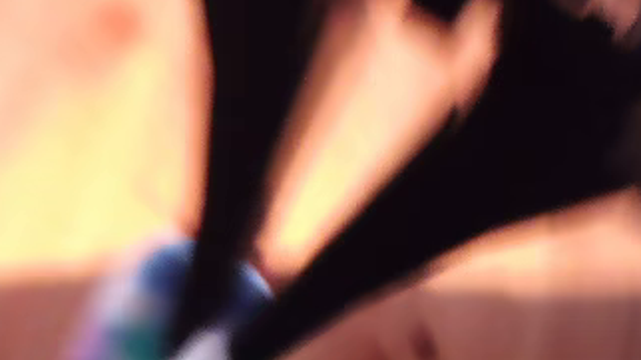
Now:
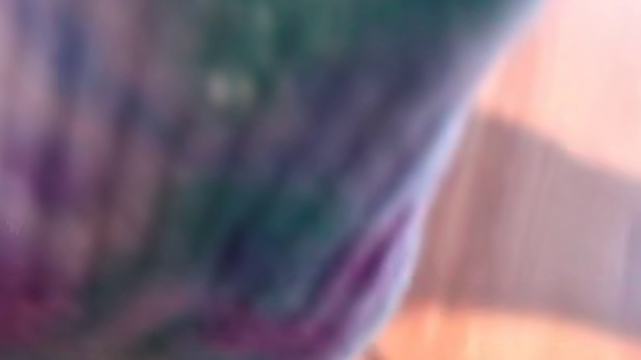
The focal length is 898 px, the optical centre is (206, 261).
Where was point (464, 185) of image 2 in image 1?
hidden
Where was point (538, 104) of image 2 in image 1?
hidden
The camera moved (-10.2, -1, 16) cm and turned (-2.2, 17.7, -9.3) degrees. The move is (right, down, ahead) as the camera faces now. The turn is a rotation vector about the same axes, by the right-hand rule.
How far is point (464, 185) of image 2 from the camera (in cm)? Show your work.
Same point in image 1: hidden, so can't triangulate
Depth by eye ≈ 25.9 cm
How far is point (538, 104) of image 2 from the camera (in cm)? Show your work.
Same point in image 1: hidden, so can't triangulate
Depth by eye ≈ 28.2 cm
